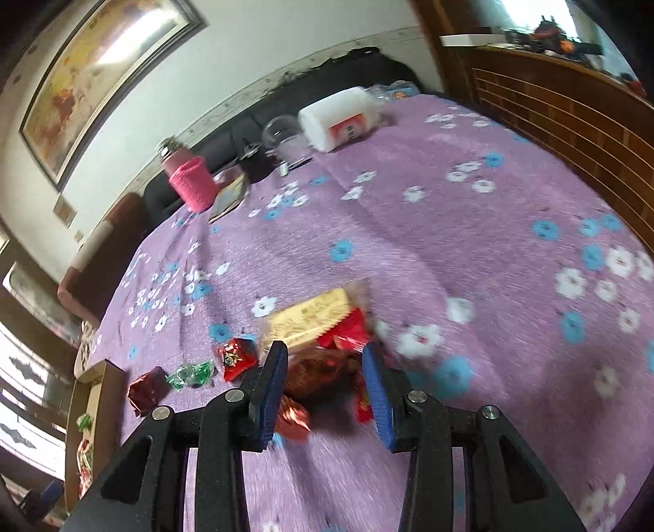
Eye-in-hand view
### how far is pixel 248,338 from pixel 390,330 in real life
Measure in metres.
Approximately 0.124m.

### Tell me by how much pixel 204,350 is farther from the camera than pixel 221,417. Measure in metres.
Approximately 0.157m.

### What's the depth to pixel 390,330, in metres?
Approximately 0.157m.

### how far is it pixel 204,350 to pixel 285,230
Measure in metres.
Approximately 0.158m.

